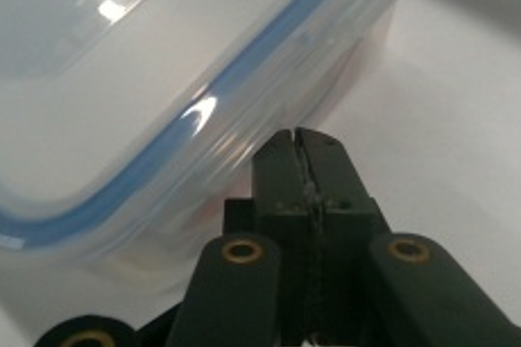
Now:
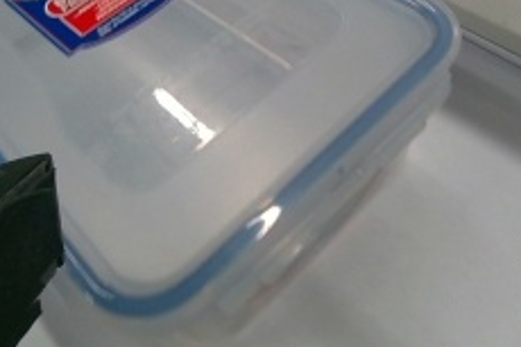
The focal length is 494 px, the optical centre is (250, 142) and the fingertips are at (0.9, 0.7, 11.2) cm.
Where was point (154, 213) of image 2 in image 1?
[55, 112]
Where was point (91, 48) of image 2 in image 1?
out of view
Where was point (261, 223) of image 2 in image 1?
[197, 112]
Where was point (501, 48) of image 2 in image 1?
out of view
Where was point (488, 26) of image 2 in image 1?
out of view
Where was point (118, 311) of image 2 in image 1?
[12, 241]
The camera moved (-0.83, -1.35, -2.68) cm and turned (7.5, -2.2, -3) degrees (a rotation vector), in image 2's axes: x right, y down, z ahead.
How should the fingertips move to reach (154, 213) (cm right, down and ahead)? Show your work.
In image 1: (55, 112)
Lens distortion: small
Corrected for the turn = (55, 112) rotated by (-7.5, 2.2, 3) degrees = (77, 167)
Disparity in x = 77 - 154 = -77 px
Pixels from centre = 77 - 250 = -173 px
Depth = (focal length * move right - pixels from centre * move ahead) / disparity = (494 * (-0.83) - (-173) * (-2.68)) / (-77) = (-410.02 - 463.64) / (-77) = -873.66 / (-77) = 11.3 cm
Right of the camera = (x - centre x) * depth / focal length = (154 - 250) * 11.3 / 494 = -2.2 cm
Down from the camera = (y - centre y) * depth / focal length = (213 - 142) * 11.3 / 494 = 1.6 cm
From the fingertips = (right, down, depth) - fingertips = (-2.2, 1.6, 11.3) - (0.9, 0.7, 11.2) = (-3.1, 0.9, 0.1) cm
Is that point where the fingertips would close? maybe
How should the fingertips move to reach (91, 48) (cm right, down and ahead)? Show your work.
In image 1: out of view, so can't triangulate
Depth by eye ~ 14.7 cm
Right of the camera = (x - centre x) * depth / focal length = (91 - 250) * 14.7 / 494 = -4.7 cm
Down from the camera = (y - centre y) * depth / focal length = (48 - 142) * 14.7 / 494 = -2.8 cm
From the fingertips = (right, down, depth) - fingertips = (-4.7, -2.8, 14.7) - (0.9, 0.7, 11.2) = (-5.6, -3.5, 3.5) cm
Is that point where the fingertips would close? no
